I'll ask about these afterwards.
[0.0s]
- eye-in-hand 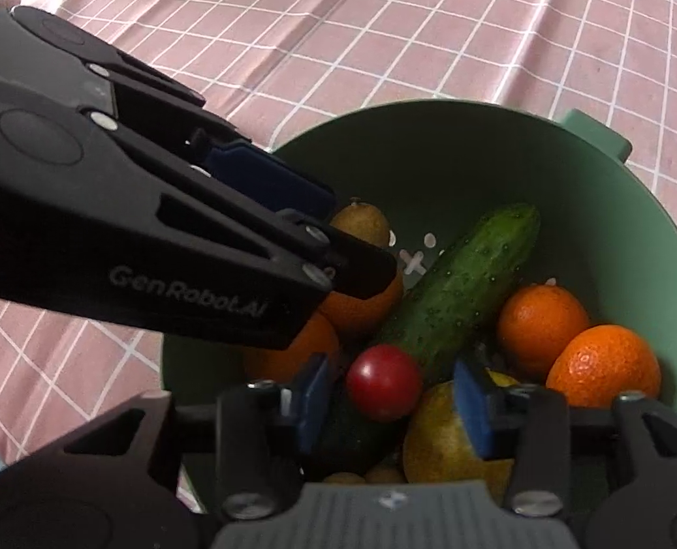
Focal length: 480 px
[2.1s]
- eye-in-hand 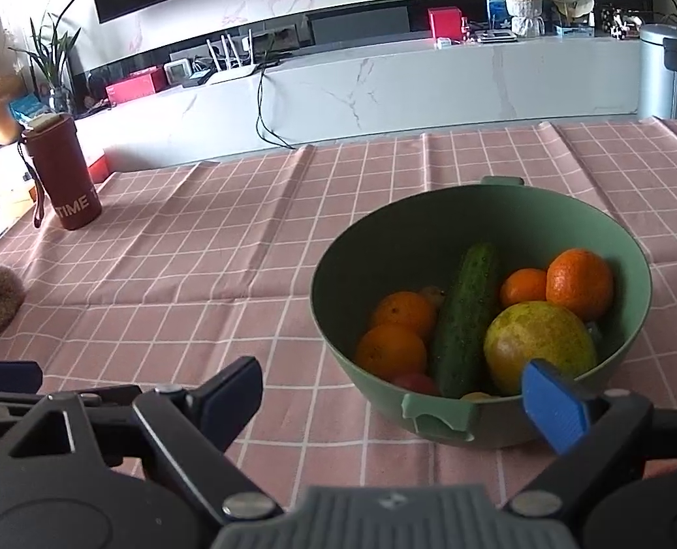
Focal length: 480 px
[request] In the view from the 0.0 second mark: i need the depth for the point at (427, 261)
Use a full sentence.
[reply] Along the camera's viewing axis, the point at (427, 261) is 243 mm out.
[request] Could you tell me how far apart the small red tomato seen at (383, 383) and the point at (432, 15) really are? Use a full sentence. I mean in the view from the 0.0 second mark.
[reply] The segment joining the small red tomato seen at (383, 383) and the point at (432, 15) has a length of 307 mm.
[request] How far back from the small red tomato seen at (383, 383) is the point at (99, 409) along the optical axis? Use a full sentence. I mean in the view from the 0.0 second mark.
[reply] The distance from the camera to the point at (99, 409) minus the distance to the small red tomato seen at (383, 383) comes out to 95 mm.
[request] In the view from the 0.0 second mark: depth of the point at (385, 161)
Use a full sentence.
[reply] From where the picture was taken, the point at (385, 161) is about 208 mm away.
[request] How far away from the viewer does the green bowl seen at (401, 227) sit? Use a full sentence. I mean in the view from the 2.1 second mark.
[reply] From the lens, the green bowl seen at (401, 227) is about 339 mm away.
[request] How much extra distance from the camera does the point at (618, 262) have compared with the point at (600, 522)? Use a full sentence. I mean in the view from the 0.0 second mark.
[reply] The range offset of the point at (618, 262) beyond the point at (600, 522) is 128 mm.
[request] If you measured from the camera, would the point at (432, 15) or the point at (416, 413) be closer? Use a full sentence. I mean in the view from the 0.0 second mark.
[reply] Of the point at (432, 15) and the point at (416, 413), the camera is closer to the point at (416, 413).
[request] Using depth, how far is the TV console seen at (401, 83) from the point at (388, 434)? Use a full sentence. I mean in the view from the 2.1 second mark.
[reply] The vector from the TV console seen at (401, 83) to the point at (388, 434) has a length of 1597 mm.
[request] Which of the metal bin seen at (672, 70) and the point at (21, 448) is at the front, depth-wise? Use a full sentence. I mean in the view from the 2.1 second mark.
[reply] Looking at the metal bin seen at (672, 70) and the point at (21, 448), the camera sits closer to the point at (21, 448).
